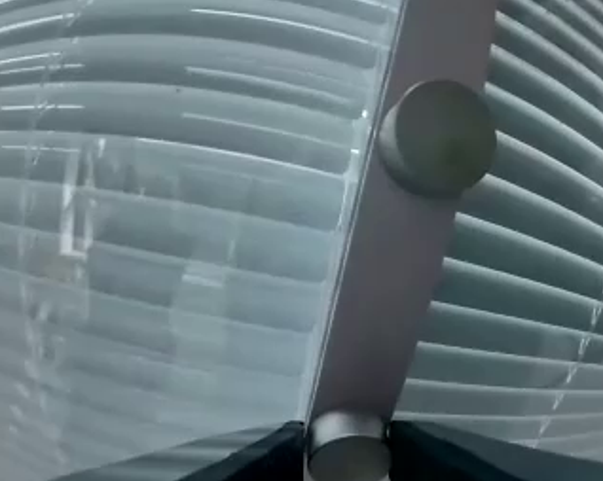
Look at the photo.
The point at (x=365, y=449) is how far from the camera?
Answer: 0.080 meters
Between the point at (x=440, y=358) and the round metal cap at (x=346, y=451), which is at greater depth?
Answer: the point at (x=440, y=358)
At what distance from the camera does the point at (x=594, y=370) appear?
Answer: 0.121 meters
